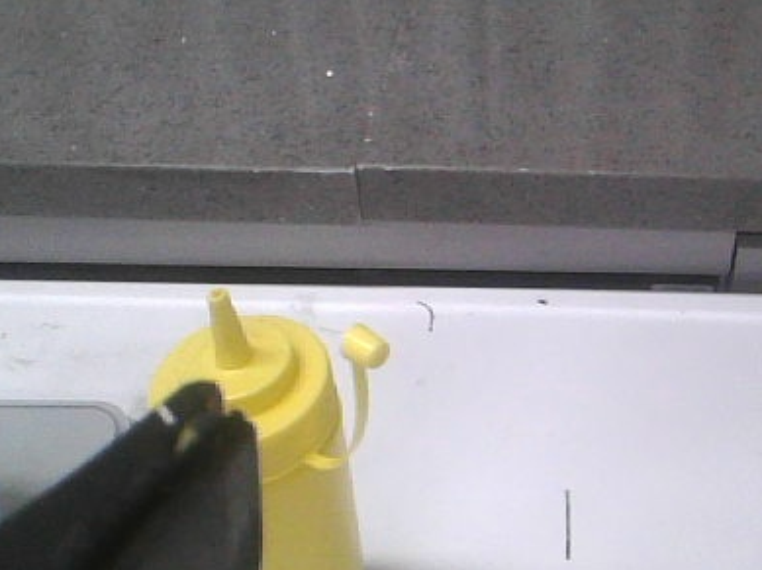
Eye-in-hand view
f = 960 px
Lining my fingers up with the tall yellow plastic squeeze bottle takes a sideways move of 8 cm to the left.
